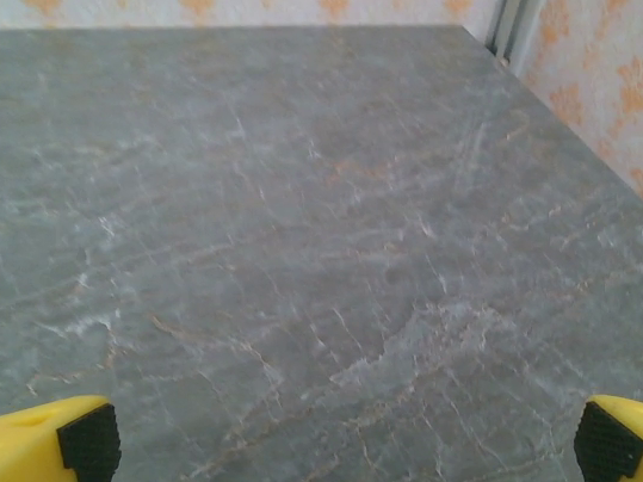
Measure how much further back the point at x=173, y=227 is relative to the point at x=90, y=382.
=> 2.8 inches
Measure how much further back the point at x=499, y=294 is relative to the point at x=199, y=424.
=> 2.2 inches
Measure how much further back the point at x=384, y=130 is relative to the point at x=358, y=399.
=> 6.3 inches
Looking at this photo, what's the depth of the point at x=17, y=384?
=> 8.0 inches
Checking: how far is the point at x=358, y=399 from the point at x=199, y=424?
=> 2.7 inches
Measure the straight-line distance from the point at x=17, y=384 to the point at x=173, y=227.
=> 4.3 inches
